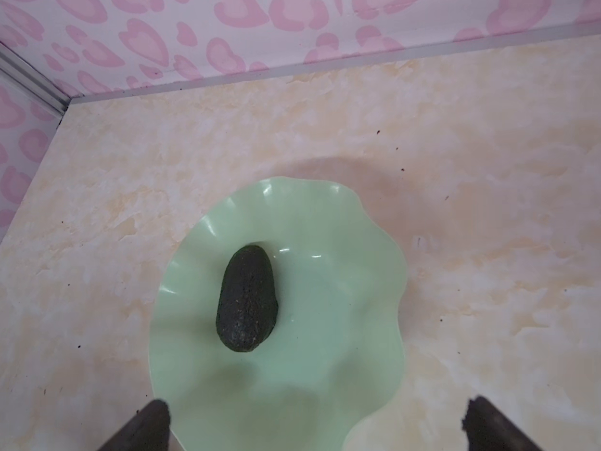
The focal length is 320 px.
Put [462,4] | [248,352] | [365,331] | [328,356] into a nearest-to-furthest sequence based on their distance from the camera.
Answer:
[365,331], [328,356], [248,352], [462,4]

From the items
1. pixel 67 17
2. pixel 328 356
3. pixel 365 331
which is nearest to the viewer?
pixel 365 331

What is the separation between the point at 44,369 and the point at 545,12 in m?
0.693

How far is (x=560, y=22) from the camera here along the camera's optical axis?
34.2 centimetres

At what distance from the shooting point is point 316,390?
276mm

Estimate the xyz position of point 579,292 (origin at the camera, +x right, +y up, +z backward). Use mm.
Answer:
(214, -48, -239)

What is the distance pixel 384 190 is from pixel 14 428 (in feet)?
1.634

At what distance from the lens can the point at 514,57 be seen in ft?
1.089

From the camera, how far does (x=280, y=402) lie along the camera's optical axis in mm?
279

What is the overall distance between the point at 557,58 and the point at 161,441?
427 mm

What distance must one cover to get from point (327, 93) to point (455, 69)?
0.147 metres

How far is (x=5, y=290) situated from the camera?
0.495 meters

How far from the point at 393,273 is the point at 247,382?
0.549 feet

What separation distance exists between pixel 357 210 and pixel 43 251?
0.490m

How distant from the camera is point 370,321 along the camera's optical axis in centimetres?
25.3

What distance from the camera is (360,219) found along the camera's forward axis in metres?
0.261

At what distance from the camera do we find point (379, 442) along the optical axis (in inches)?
9.89

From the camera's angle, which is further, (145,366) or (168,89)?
(168,89)

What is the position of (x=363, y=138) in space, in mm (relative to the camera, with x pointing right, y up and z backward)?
(71, 91, -364)

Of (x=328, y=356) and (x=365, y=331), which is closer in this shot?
(x=365, y=331)

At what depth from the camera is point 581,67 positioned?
30.3 centimetres

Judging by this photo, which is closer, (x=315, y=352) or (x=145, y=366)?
(x=315, y=352)

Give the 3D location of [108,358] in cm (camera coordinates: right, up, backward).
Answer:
(-22.1, -14.3, -38.0)
